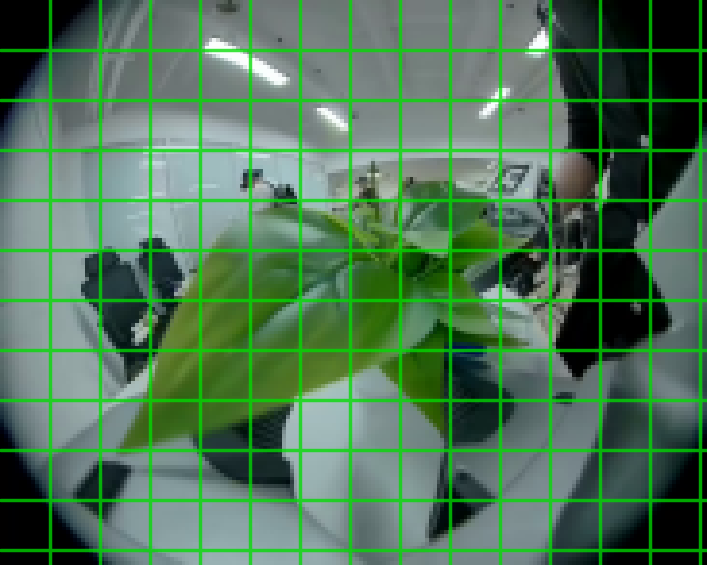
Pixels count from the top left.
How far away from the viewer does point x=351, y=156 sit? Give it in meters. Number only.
4.21
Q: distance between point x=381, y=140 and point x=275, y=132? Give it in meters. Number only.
2.74
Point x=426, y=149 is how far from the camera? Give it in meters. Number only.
3.62
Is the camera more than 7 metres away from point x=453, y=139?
no
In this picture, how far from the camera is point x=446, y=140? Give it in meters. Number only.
3.32
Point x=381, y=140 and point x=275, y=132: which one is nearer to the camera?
point x=275, y=132
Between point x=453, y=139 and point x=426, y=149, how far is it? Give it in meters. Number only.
0.78
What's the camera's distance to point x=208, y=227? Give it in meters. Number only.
1.85
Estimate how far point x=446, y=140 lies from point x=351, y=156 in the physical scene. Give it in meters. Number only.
2.67
